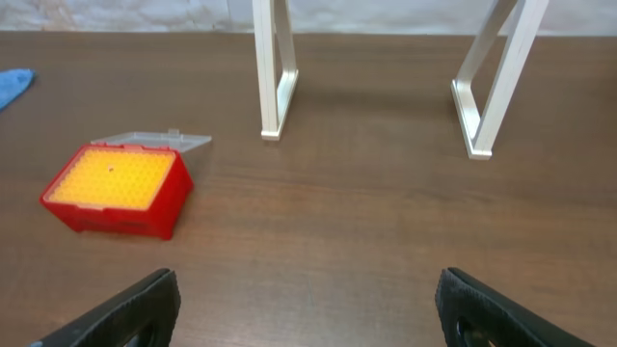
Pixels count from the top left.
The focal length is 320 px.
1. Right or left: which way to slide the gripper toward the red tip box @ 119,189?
left
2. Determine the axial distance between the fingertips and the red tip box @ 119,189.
around 208 millimetres
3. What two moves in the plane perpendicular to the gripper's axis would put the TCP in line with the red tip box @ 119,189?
left: 202 millimetres, down: 96 millimetres
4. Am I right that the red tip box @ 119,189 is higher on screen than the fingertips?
yes
